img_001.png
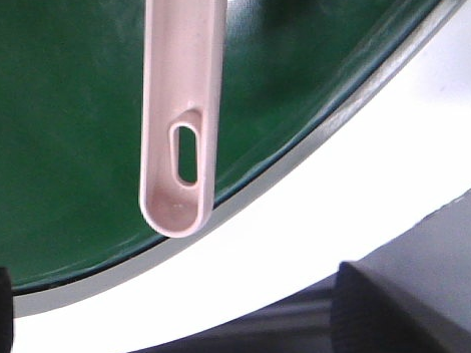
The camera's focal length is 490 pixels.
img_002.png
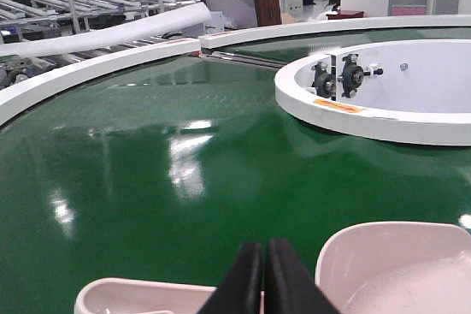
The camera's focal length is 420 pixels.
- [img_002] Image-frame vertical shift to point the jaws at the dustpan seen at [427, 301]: Down
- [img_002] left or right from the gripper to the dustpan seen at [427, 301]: Right
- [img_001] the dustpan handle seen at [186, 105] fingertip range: 101 mm
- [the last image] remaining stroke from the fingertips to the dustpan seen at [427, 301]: 152 mm
